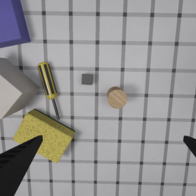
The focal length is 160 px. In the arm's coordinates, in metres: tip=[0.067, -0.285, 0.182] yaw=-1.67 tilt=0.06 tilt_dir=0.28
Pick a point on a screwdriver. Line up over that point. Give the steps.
Screwdriver: pixel (48, 83)
Where the gripper would land: (106, 91)
Offset right in the picture ≈ -0.118 m
Offset up in the picture ≈ 0.016 m
Picture right, in the arm's axes = (cos(yaw), sin(yaw)) = (cos(-1.67), sin(-1.67)) = (-0.099, -0.995)
Picture up, in the arm's axes = (-sin(yaw), cos(yaw)) = (0.995, -0.099)
Move = offset right × picture right + offset up × picture up = -0.118 × (-0.099, -0.995) + 0.016 × (0.995, -0.099) = (0.028, 0.116) m
Goal = tip + move = (0.067, -0.285) + (0.028, 0.116) = (0.095, -0.169) m
Length of the move = √(0.028² + 0.116²) = 0.119 m
Lined up before the move (within 0.02 m)? 0.119 ≥ 0.02, so no
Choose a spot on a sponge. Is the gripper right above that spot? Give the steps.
Sponge: pixel (50, 132)
Where the gripper would land: (106, 91)
Offset right in the picture ≈ -0.113 m
Offset up in the picture ≈ -0.082 m
Picture right, in the arm's axes = (cos(yaw), sin(yaw)) = (cos(-1.67), sin(-1.67)) = (-0.099, -0.995)
Picture up, in the arm's axes = (-sin(yaw), cos(yaw)) = (0.995, -0.099)
Move = offset right × picture right + offset up × picture up = -0.113 × (-0.099, -0.995) + (-0.082) × (0.995, -0.099) = (-0.070, 0.121) m
Goal = tip + move = (0.067, -0.285) + (-0.070, 0.121) = (-0.003, -0.164) m
Length of the move = √((-0.070)² + 0.121²) = 0.140 m
Lined up (within 0.02 m)? 0.140 ≥ 0.02, so no
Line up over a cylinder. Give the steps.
Cylinder: pixel (117, 97)
Where the gripper would land: (106, 91)
Offset right in the picture ≈ 0.019 m
Offset up in the picture ≈ -0.004 m
Picture right, in the arm's axes = (cos(yaw), sin(yaw)) = (cos(-1.67), sin(-1.67)) = (-0.099, -0.995)
Picture up, in the arm's axes = (-sin(yaw), cos(yaw)) = (0.995, -0.099)
Move = offset right × picture right + offset up × picture up = 0.019 × (-0.099, -0.995) + (-0.004) × (0.995, -0.099) = (-0.006, -0.019) m
Goal = tip + move = (0.067, -0.285) + (-0.006, -0.019) = (0.061, -0.304) m
Length of the move = √((-0.006)² + (-0.019)²) = 0.01992 m
Lined up before the move (within 0.02 m)? 0.01992 < 0.02, so yes
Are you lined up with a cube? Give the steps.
Cube: pixel (87, 79)
Where the gripper would land: (106, 91)
Offset right in the picture ≈ -0.039 m
Offset up in the picture ≈ 0.026 m
Picture right, in the arm's axes = (cos(yaw), sin(yaw)) = (cos(-1.67), sin(-1.67)) = (-0.099, -0.995)
Picture up, in the arm's axes = (-sin(yaw), cos(yaw)) = (0.995, -0.099)
Move = offset right × picture right + offset up × picture up = -0.039 × (-0.099, -0.995) + 0.026 × (0.995, -0.099) = (0.030, 0.036) m
Goal = tip + move = (0.067, -0.285) + (0.030, 0.036) = (0.097, -0.249) m
Length of the move = √(0.030² + 0.036²) = 0.047 m
Lined up (within 0.02 m)? 0.047 ≥ 0.02, so no
